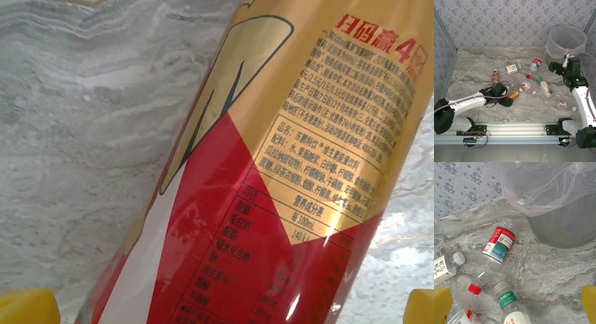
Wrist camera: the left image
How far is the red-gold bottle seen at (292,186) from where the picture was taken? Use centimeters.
About 7.9cm.

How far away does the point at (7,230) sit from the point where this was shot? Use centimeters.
It's about 13.0cm away.

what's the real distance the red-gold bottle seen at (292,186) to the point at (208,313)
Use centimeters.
They're about 3.4cm apart.

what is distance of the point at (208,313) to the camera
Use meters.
About 0.075m from the camera.

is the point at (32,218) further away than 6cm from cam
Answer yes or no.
Yes.

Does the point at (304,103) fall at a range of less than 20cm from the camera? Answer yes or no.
Yes.

